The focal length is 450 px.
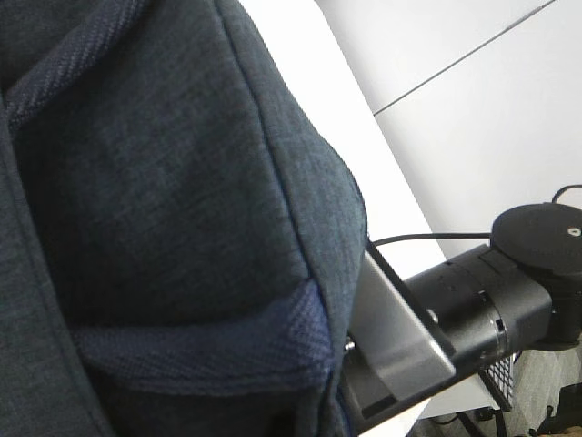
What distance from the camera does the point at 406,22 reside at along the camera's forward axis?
0.609 meters

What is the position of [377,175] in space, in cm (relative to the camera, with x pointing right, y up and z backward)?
(11.3, 3.7, -58.4)

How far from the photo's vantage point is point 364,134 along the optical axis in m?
0.608

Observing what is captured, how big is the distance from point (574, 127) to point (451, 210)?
176 mm

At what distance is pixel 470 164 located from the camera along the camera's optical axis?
0.595 m

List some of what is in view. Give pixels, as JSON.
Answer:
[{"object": "strap handle", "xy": [200, 355]}]

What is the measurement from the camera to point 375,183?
1.867 feet

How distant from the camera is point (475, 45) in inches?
22.17

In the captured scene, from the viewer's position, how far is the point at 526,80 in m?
0.537

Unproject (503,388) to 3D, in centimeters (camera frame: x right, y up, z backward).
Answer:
(36.3, -31.6, -77.2)

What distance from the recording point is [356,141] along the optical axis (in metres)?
0.583

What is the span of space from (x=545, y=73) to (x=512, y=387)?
21.91 inches

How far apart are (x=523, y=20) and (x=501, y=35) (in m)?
0.027

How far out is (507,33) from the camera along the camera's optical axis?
1.769ft

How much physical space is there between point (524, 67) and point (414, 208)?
8.43 inches
